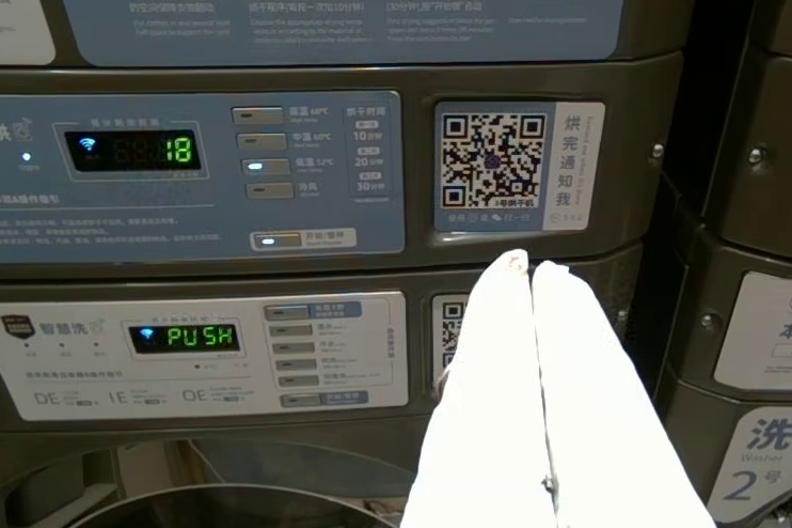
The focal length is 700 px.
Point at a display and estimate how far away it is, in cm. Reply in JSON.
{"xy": [159, 149], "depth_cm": 38.3}
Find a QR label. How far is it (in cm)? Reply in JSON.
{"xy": [491, 141], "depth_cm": 40.9}
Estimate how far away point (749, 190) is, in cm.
46.1
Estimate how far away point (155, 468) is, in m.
0.547
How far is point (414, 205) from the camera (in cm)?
42.6
